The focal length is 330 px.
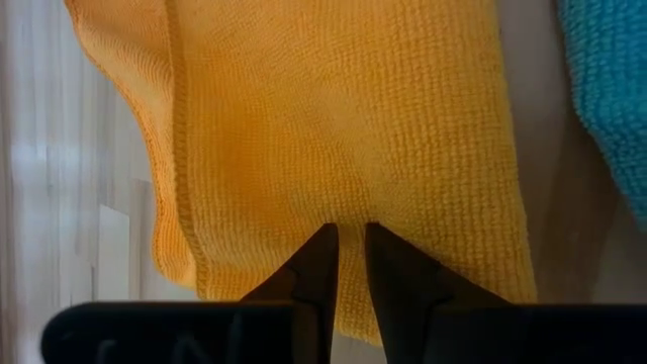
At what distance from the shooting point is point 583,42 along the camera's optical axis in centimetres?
7.8

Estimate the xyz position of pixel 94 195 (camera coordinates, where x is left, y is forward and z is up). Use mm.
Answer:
(169, 237, -8)

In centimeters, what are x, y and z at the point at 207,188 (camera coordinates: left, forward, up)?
(4.9, 13.5, -0.1)

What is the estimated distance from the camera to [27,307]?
32.8cm

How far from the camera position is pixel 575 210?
8.9 cm

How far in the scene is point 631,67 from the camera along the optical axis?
0.237ft

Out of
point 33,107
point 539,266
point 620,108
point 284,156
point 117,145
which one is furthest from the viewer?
point 33,107

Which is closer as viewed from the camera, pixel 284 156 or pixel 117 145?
pixel 284 156

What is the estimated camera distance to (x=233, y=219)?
130 millimetres

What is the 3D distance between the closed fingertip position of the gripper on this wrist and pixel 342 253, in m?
0.007

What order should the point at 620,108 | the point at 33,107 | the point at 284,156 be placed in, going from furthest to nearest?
the point at 33,107 → the point at 284,156 → the point at 620,108

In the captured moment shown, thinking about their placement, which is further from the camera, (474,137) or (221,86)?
(221,86)

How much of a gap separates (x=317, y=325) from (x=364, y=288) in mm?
55

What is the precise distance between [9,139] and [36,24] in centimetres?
12.7

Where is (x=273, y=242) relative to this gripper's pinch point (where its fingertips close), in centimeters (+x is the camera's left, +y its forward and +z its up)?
(3.0, 1.5, -0.3)

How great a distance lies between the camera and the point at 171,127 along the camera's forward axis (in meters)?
0.146

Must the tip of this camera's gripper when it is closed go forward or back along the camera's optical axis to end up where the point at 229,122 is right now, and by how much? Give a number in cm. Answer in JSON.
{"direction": "forward", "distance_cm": 2.9}

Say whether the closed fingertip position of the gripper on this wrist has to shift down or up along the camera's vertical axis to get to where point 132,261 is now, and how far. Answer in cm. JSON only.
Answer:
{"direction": "down", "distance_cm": 3.1}

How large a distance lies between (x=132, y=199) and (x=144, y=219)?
1.7 centimetres

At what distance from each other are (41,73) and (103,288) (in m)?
0.188

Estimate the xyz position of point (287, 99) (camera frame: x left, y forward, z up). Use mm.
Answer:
(15, 123, 32)

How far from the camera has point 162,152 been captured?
161 mm

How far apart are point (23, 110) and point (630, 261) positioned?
427 mm

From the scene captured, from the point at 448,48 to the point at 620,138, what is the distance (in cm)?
4.6

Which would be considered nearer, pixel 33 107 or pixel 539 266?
pixel 539 266

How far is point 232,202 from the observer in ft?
0.431

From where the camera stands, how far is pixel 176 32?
0.497 ft
